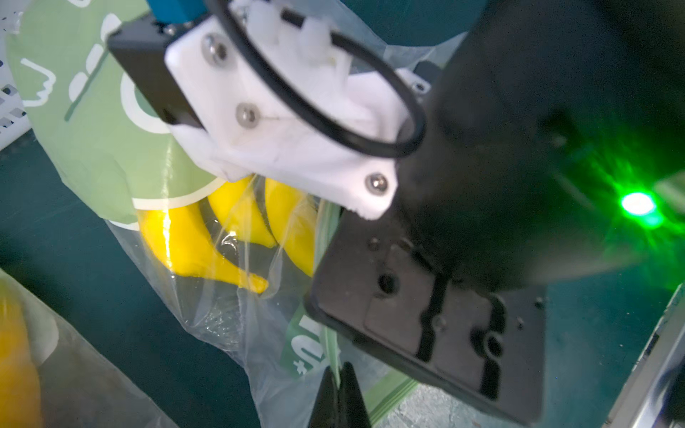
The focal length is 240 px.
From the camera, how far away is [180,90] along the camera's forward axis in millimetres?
66

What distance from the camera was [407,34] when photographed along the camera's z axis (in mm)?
221

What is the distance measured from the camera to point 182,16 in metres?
0.064

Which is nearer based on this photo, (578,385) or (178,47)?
(178,47)

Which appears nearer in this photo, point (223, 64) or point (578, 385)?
point (223, 64)

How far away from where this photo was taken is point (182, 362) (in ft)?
0.508

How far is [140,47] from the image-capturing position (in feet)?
0.210

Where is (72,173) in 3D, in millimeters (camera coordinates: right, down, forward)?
(-165, -30, 148)

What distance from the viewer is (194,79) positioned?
0.207 feet

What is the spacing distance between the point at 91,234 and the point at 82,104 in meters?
0.084

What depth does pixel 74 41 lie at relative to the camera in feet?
0.457

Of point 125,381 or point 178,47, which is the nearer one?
point 178,47

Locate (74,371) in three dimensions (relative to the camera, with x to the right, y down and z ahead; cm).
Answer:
(-16.6, 8.7, 14.9)

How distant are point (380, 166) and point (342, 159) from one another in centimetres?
1.1

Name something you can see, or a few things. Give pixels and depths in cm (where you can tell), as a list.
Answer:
- zip-top bag (222,319): 15.4 cm
- loose cable (381,151)

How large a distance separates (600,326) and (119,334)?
1.065ft

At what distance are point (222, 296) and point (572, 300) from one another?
239 millimetres

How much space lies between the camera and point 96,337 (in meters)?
0.157
